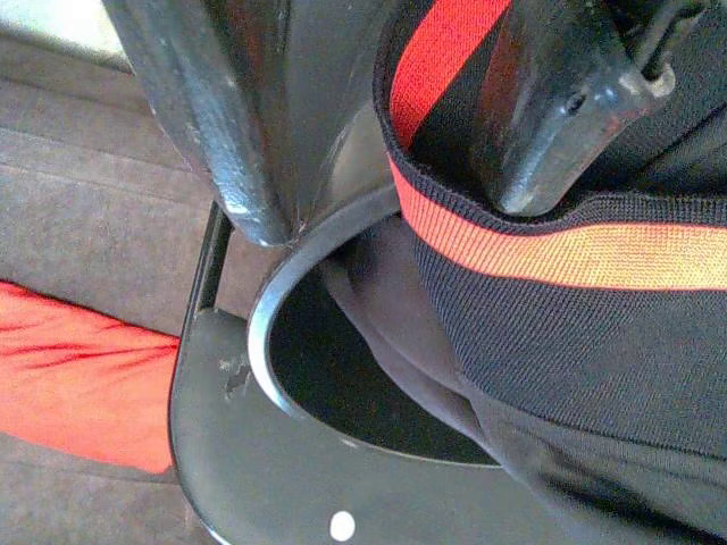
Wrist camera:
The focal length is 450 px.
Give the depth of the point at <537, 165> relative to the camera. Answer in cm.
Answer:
Approximately 6.9 cm.
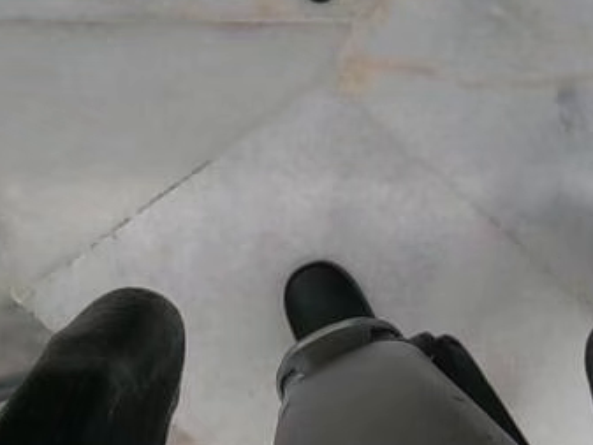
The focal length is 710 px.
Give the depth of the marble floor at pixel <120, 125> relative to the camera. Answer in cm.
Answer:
Approximately 59.9 cm.
